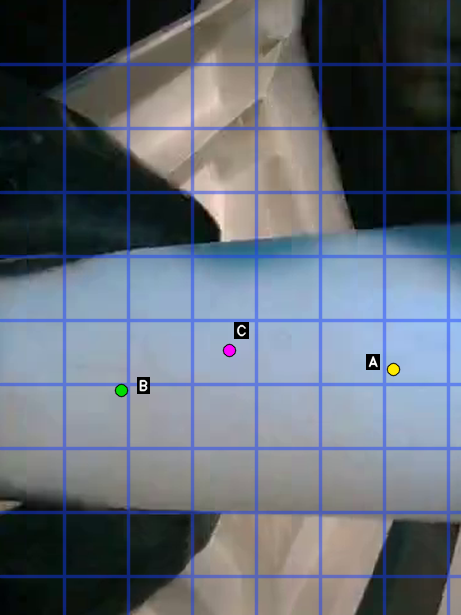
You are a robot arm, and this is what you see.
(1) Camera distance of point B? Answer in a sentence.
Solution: By my estimate, point B is 0.068 metres from the camera.
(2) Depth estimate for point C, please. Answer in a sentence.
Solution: Seen from the camera, point C lies at a depth of 0.065 metres.
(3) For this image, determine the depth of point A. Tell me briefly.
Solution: Point A lies at roughly 0.059 metres from the camera.
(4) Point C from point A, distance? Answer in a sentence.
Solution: The Euclidean distance from point C to point A measures 0.021 metres.
